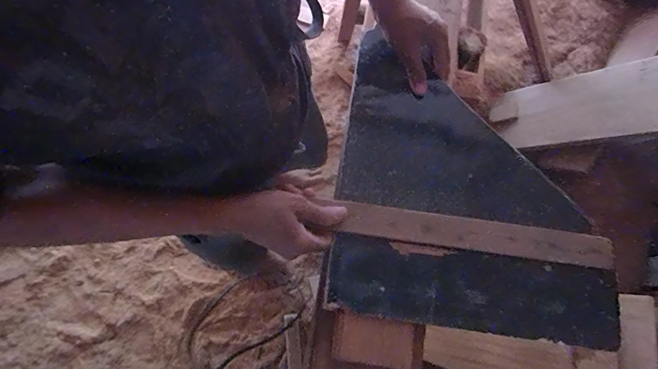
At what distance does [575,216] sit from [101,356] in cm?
125.7

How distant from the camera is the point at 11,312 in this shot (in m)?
1.122

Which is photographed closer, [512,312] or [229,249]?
[512,312]

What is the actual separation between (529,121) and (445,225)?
0.806 meters

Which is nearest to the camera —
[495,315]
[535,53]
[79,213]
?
[79,213]

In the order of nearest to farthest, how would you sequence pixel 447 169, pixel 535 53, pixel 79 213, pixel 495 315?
pixel 79 213 < pixel 495 315 < pixel 447 169 < pixel 535 53

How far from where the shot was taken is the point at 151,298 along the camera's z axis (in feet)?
3.776

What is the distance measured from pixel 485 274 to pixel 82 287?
1191 mm

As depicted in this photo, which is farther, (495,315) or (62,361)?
(62,361)

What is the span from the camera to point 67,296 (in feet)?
3.772

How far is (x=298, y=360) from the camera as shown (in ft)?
3.444

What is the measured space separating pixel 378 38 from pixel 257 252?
843 millimetres

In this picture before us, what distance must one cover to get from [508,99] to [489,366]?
0.789 metres

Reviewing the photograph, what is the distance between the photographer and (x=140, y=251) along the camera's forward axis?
3.900ft

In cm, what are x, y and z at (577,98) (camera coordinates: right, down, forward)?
(67.0, -23.4, 101.5)

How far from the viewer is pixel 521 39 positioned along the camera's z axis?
122.4 cm

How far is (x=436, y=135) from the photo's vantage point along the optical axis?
0.525 meters

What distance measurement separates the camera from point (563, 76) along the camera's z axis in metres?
1.114

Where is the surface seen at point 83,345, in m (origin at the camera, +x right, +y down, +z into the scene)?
(-0.729, 0.478, 1.116)

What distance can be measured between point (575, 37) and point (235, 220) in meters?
1.211

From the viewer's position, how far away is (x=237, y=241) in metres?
1.217

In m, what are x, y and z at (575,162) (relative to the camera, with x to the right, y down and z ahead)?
(0.682, -0.062, 1.042)
